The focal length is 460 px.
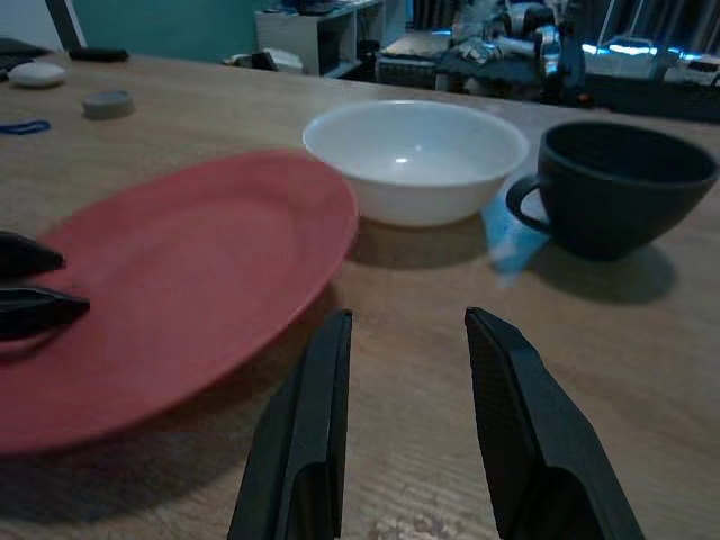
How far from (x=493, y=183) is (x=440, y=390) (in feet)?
0.457

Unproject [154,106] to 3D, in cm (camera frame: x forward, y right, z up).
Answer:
(51.2, -23.6, 18.3)

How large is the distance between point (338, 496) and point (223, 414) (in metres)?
0.143

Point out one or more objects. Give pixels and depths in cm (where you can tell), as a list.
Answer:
- cup (626, 185)
- plate (169, 282): 25.3 cm
- bowl (415, 156)

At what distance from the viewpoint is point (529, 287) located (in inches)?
10.74

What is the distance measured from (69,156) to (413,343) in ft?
1.256

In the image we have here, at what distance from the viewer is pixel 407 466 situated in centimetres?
18.4

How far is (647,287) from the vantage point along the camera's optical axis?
0.275m

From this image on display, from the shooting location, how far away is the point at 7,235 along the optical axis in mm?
235

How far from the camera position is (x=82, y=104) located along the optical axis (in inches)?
20.22

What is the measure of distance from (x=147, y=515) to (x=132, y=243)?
16.6 centimetres

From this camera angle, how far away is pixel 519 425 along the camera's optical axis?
2.78 inches

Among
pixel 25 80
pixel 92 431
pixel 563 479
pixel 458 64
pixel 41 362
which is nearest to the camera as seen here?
pixel 563 479

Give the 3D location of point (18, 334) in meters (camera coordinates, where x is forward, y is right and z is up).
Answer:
(0.213, -0.162, -0.031)

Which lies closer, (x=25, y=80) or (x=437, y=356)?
(x=437, y=356)

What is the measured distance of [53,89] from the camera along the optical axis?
21.96 inches

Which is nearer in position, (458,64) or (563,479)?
(563,479)

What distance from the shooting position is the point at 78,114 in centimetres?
49.9
